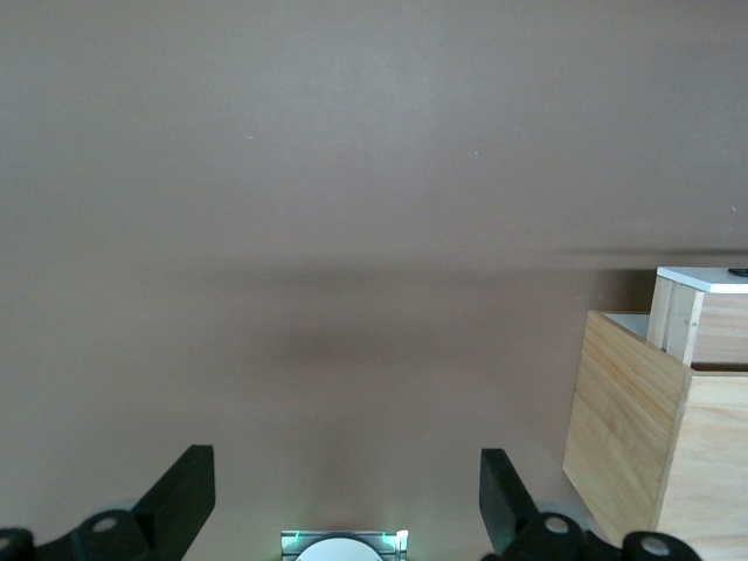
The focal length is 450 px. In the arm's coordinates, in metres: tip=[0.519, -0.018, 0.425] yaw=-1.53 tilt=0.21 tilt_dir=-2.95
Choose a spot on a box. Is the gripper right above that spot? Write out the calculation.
Box: at (656, 458)
Going straight down, the gripper lands at: (358, 235)
Gap right in the image ≈ 0.304 m
Gap up in the image ≈ -0.204 m
Image right, in the arm's axes = (cos(yaw), sin(yaw)) = (cos(-1.53), sin(-1.53)) = (0.041, -0.999)
Image up, in the arm's axes = (-sin(yaw), cos(yaw)) = (0.999, 0.041)
Move = gap right × image right + gap up × image up = 0.304 × (0.041, -0.999) + (-0.204) × (0.999, 0.041) = (-0.191, -0.312) m
Goal = tip + move = (0.519, -0.018) + (-0.191, -0.312) = (0.328, -0.330) m
Distance to move = √((-0.191)² + (-0.312)²) = 0.366 m
Lined up (within 0.02 m)? 0.366 ≥ 0.02, so no
